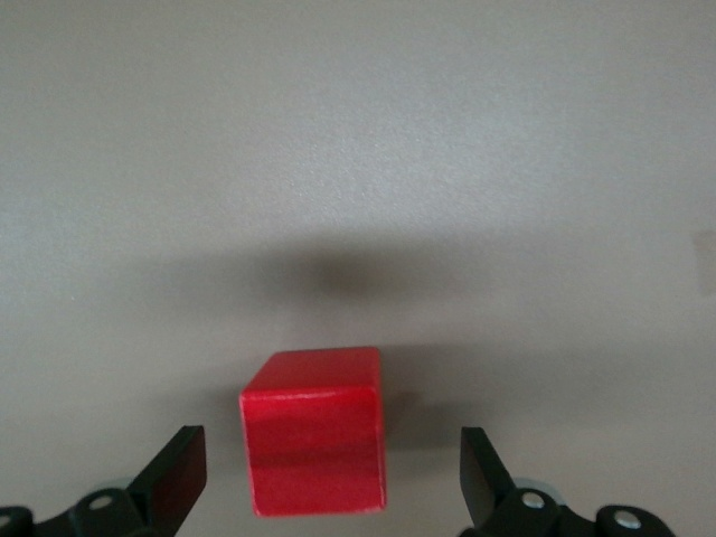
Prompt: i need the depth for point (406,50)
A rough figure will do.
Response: about 18 cm

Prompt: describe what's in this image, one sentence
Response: A red block sits between the two open black fingers of a gripper, above a plain light grey surface with soft shadows.

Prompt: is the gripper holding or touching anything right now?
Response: No, nothing

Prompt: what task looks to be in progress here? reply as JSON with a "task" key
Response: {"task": "picking up or placing a red block"}

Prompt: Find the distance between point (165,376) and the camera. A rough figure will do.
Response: about 20 cm

